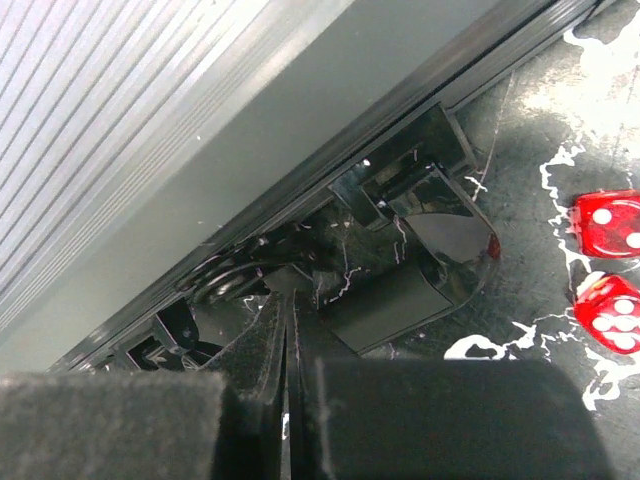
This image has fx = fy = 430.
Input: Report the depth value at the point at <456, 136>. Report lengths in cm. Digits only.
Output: 10.9
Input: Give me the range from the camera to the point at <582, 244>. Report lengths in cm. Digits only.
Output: 13.3
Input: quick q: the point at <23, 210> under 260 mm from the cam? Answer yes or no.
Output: Yes.
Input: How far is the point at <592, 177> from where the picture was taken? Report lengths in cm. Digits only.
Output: 14.1
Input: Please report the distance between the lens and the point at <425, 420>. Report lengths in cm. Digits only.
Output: 3.2
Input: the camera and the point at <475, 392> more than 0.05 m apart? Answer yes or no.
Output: No.
